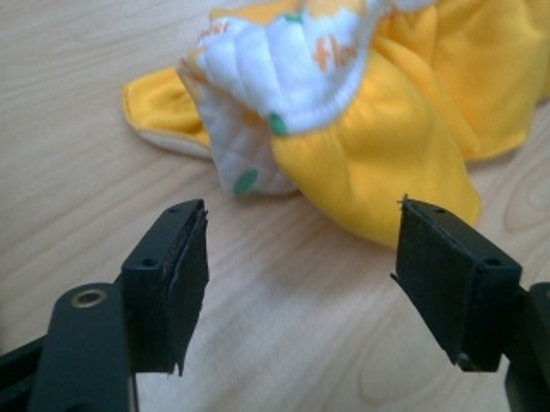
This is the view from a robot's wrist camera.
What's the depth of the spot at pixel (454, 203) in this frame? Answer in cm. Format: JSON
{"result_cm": 13.8}
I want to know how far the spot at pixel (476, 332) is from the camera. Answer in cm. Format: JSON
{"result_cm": 7.4}
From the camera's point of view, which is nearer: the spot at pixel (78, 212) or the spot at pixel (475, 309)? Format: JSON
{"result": "spot at pixel (475, 309)"}
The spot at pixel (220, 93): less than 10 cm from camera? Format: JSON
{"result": false}
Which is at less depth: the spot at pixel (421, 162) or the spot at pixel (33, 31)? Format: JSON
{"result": "spot at pixel (421, 162)"}
